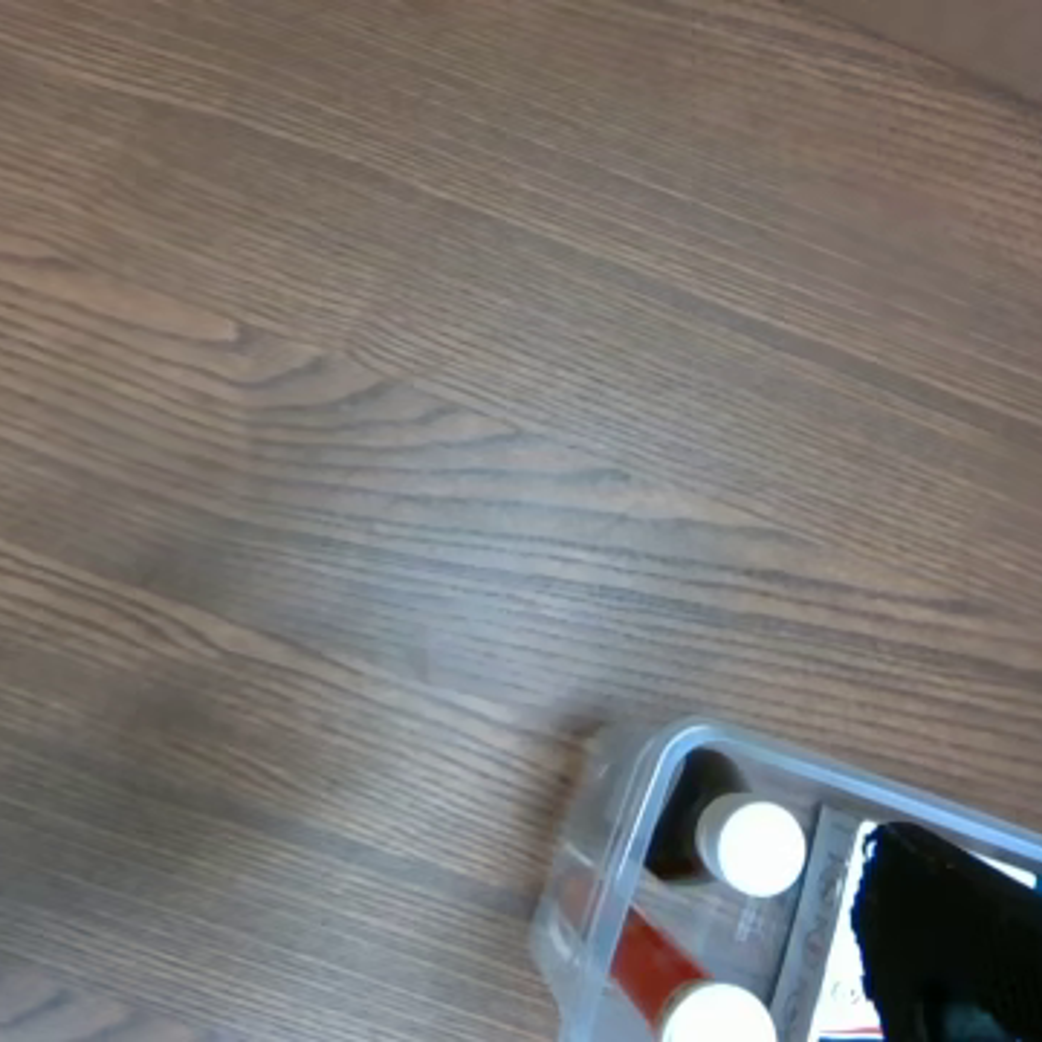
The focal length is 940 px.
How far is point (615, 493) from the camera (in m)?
0.428
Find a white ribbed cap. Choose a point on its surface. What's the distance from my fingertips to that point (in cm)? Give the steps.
Where the fingertips would meet: pixel (410, 856), depth ≈ 9.5 cm
White ribbed cap: pixel (751, 840), depth ≈ 30.2 cm
Forward = object depth − fingertip depth = 30.2 − 9.5 = 20.7 cm
Right of the fingertips ≈ 10.8 cm
Down from the fingertips ≈ 6.9 cm
Total distance = √(forward² + right² + down²) = √(20.7² + 10.8² + 6.9²) = 24.3 cm
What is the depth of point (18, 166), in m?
0.406
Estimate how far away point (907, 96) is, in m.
0.468
